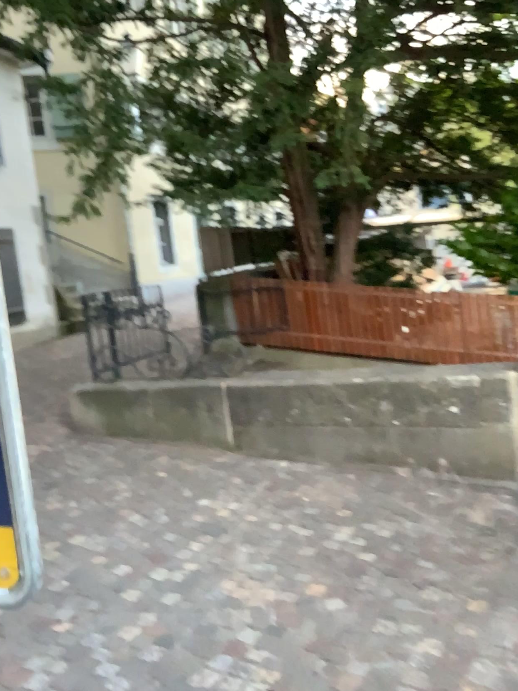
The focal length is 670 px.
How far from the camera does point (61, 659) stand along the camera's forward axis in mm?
2764

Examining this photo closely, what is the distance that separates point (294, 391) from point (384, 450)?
0.77m

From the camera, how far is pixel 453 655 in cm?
253

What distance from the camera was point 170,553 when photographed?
3665 millimetres

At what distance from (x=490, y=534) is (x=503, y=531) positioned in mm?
85

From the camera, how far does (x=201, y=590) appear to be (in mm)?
3225

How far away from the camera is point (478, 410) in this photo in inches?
168

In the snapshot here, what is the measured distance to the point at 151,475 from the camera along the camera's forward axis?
16.3 feet

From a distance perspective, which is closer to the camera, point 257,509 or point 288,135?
point 257,509

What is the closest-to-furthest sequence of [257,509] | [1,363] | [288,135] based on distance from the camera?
[1,363]
[257,509]
[288,135]

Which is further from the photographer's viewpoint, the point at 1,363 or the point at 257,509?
the point at 257,509

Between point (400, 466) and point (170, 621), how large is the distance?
2.15 metres

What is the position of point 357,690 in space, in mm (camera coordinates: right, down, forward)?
(343, 1207, 2384)

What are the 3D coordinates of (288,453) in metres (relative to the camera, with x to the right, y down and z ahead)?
(0.22, 0.80, 5.00)

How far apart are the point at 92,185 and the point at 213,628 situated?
3097 millimetres

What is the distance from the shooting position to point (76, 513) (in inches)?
171

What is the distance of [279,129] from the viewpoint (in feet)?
15.2

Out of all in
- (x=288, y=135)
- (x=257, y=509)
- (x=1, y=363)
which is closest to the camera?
(x=1, y=363)

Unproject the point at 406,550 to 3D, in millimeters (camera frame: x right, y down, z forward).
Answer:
(764, 1058, 3495)

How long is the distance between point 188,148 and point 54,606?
10.2 ft

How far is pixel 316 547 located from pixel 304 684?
1185mm

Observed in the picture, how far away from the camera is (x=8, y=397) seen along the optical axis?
93cm
